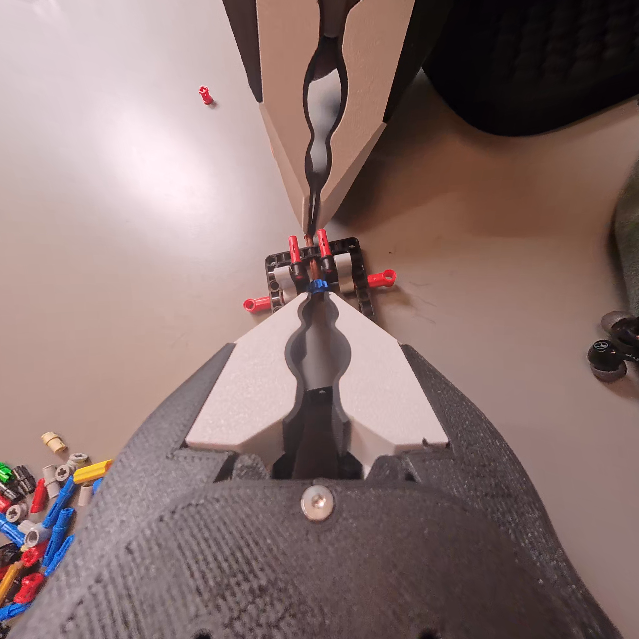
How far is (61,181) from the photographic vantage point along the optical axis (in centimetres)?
19.3

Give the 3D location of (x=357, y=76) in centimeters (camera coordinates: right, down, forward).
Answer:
(1.6, -10.4, 11.5)

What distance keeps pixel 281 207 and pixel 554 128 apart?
18.8 centimetres

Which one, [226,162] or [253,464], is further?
[226,162]

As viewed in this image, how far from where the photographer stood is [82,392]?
0.505ft

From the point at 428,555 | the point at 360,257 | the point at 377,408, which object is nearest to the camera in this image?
the point at 428,555

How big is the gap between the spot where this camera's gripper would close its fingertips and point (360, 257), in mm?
31

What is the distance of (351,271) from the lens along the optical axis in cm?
14.3

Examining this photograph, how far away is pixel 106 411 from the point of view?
15.0 centimetres

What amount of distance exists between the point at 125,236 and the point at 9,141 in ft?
0.451

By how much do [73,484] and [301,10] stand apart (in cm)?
23.9

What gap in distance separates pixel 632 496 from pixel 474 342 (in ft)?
0.312

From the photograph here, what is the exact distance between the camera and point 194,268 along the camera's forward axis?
0.170 m

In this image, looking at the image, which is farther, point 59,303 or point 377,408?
point 59,303

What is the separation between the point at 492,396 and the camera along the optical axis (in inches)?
5.52

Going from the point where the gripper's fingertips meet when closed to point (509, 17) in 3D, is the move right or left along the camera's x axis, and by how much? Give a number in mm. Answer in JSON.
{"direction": "right", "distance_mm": 127}

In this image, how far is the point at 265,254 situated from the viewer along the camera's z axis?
16.9 cm

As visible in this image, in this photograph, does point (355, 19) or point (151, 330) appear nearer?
point (355, 19)

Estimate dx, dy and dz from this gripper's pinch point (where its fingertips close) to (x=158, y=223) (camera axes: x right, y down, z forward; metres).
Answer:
(-0.108, -0.050, 0.027)

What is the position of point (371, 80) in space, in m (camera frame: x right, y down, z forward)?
(0.023, -0.103, 0.115)

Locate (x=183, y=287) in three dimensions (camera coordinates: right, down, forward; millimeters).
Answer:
(-84, -20, 167)

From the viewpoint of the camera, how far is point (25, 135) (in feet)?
0.675

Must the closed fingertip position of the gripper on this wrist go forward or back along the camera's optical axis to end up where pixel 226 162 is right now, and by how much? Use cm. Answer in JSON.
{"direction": "forward", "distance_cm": 3.6}

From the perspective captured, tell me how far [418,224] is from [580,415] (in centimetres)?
13.3

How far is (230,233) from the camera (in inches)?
6.87

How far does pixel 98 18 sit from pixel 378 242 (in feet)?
1.064

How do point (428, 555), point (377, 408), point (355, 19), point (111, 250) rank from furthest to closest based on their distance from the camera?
point (111, 250) → point (355, 19) → point (377, 408) → point (428, 555)
